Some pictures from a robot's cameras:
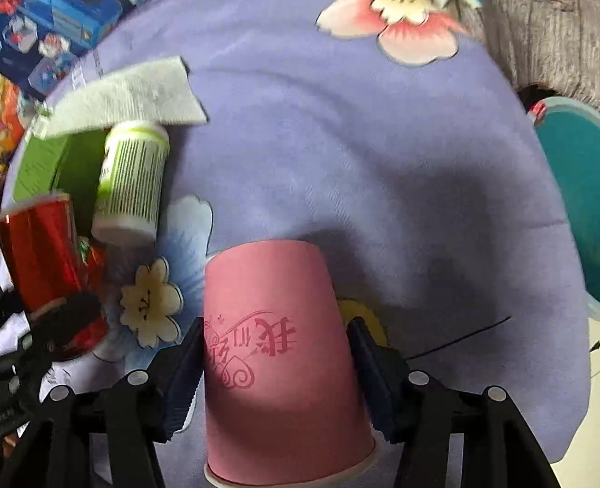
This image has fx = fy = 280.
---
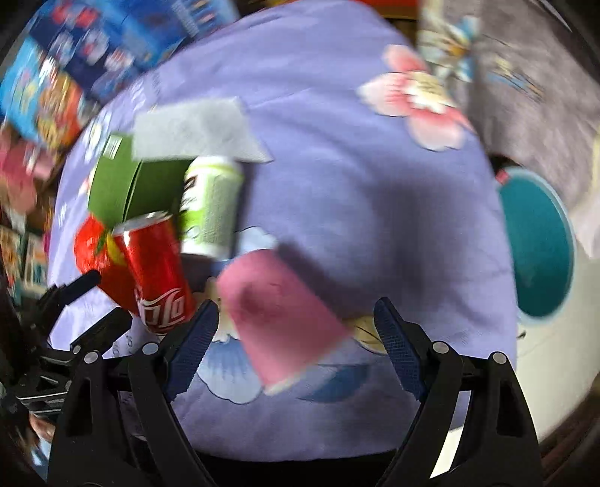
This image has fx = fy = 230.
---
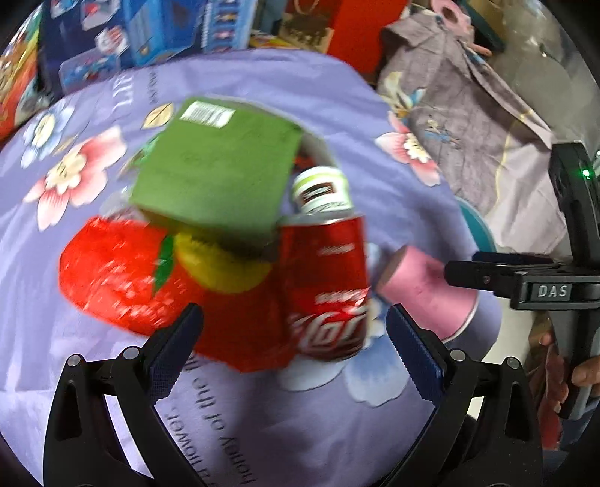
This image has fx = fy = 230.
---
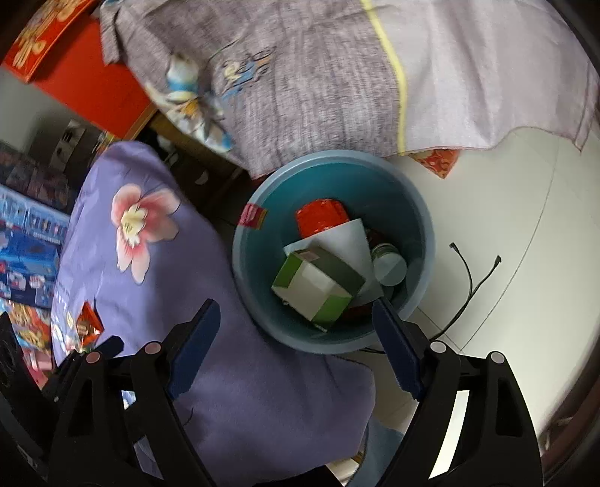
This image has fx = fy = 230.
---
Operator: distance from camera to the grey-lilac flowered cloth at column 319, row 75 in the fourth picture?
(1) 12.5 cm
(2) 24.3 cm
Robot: (2)
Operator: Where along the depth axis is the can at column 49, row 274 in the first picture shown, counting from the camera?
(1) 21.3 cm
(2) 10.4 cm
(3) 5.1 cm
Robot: (2)
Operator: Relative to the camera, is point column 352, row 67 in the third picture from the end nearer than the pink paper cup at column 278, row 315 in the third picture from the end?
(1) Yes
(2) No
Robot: (2)
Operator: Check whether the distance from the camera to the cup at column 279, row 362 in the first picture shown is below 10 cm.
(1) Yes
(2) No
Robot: (1)
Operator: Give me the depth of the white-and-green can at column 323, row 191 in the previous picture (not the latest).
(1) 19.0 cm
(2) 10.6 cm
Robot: (1)
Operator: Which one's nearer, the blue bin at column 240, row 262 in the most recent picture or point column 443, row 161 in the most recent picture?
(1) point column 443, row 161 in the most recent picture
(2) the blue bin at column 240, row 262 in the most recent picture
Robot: (2)
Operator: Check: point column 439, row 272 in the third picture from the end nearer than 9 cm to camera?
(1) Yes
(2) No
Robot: (2)
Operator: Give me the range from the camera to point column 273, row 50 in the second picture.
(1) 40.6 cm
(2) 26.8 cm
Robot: (2)
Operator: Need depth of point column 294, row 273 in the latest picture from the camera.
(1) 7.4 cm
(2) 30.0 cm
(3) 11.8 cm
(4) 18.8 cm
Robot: (2)
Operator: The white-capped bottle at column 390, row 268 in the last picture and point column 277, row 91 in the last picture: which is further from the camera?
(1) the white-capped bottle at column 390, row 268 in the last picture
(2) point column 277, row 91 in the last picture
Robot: (1)
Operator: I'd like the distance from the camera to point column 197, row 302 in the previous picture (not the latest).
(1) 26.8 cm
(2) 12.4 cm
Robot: (2)
